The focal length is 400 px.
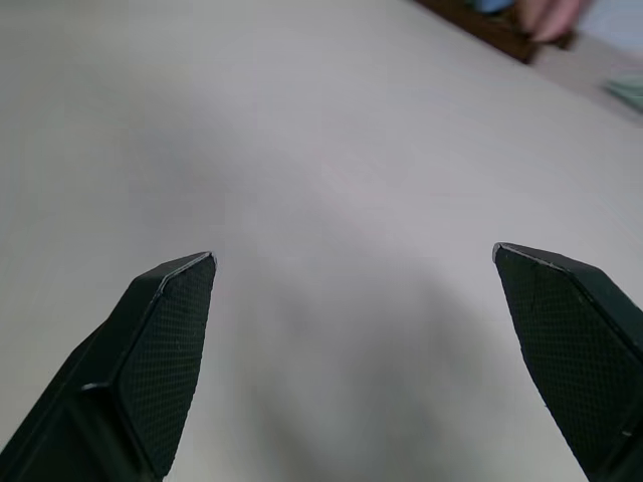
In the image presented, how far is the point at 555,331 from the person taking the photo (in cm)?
7.6

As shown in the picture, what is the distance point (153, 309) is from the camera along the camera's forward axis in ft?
0.22

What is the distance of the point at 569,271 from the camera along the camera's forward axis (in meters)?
0.07

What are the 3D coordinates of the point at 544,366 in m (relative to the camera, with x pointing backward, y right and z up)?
(-0.080, 0.046, -0.026)

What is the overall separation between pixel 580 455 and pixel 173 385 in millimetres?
74

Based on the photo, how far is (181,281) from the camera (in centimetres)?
8.0

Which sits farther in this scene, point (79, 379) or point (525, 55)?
point (525, 55)

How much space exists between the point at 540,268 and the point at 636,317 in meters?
0.02

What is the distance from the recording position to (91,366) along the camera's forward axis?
0.191ft

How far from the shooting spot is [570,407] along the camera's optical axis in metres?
0.07

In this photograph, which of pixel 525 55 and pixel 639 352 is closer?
pixel 639 352

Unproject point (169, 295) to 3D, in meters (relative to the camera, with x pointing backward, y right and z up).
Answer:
(-0.074, -0.027, -0.010)

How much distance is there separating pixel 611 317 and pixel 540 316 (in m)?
0.02

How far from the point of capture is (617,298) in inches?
2.63

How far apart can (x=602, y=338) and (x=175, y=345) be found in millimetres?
74

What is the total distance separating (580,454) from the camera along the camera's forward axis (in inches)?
2.72

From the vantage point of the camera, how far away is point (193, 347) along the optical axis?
0.280ft

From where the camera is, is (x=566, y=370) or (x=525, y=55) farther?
(x=525, y=55)

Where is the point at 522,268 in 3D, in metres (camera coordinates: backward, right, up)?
(-0.089, 0.047, -0.006)

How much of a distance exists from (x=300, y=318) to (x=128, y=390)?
94mm
